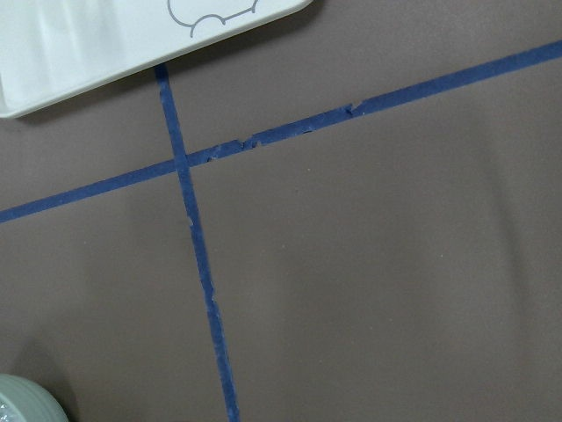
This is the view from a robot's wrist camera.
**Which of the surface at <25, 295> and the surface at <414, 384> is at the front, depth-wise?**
the surface at <414, 384>

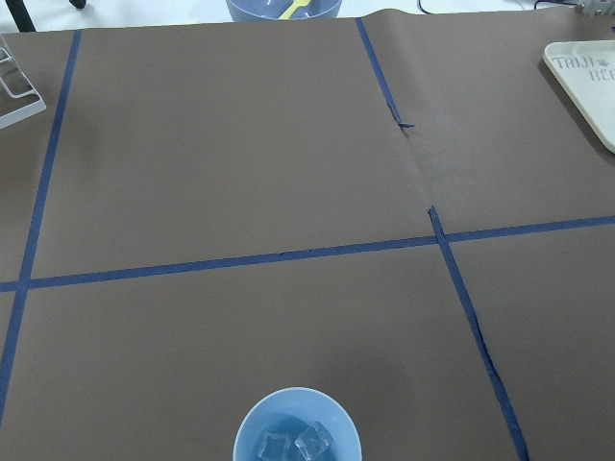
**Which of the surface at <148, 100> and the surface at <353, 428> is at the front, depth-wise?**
the surface at <353, 428>

